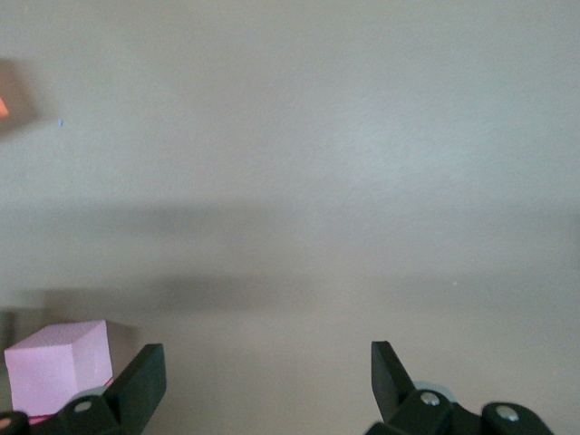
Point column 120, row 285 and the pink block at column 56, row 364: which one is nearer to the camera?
pink block at column 56, row 364
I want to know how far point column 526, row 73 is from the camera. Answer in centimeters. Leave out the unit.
34.7
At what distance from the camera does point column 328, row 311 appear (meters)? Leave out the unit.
0.368
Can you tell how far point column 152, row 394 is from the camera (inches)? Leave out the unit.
5.3
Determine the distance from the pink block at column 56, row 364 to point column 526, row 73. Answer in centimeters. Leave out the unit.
52.2
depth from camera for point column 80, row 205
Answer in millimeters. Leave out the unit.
351
